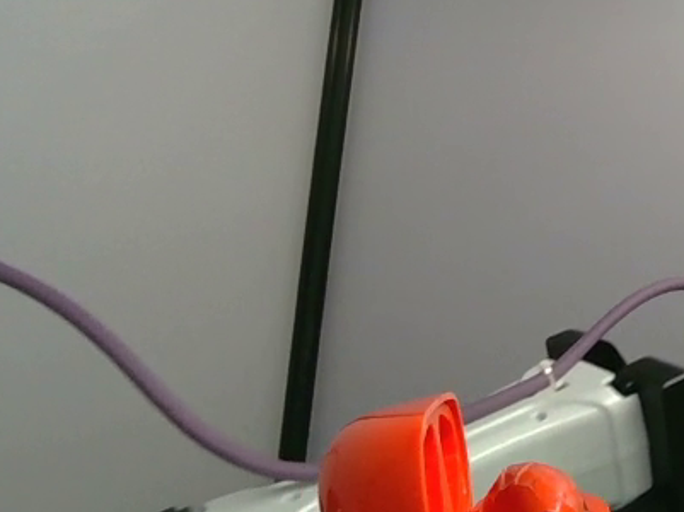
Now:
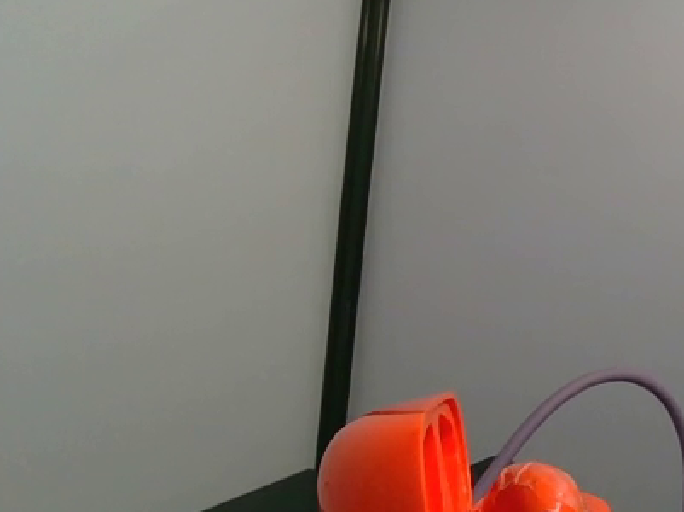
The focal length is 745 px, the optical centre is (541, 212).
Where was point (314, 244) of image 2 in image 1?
[278, 260]
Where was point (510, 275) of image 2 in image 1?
[476, 294]
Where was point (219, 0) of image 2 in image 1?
[186, 13]
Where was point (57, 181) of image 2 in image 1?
[12, 193]
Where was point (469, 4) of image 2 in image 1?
[440, 22]
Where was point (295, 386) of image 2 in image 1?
[256, 404]
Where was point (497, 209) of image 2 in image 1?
[464, 227]
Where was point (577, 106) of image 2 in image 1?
[545, 126]
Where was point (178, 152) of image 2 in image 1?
[140, 165]
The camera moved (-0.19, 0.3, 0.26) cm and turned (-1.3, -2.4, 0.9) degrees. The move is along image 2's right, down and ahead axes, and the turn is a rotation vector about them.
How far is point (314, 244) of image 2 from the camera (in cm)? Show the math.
Match in image 1: (278, 260)
Lens distortion: small
Corrected for the turn = (278, 260) rotated by (1.3, 2.4, -0.9) degrees = (314, 246)
Disparity in y = 246 − 244 = 2 px, too small to triangulate
Depth ≈ 105.5 cm
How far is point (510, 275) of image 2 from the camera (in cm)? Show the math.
Match in image 1: (476, 294)
Lens distortion: small
Corrected for the turn = (476, 294) rotated by (1.3, 2.4, -0.9) degrees = (509, 277)
Disparity in y = 277 − 275 = 2 px, too small to triangulate
Depth ≈ 99.3 cm
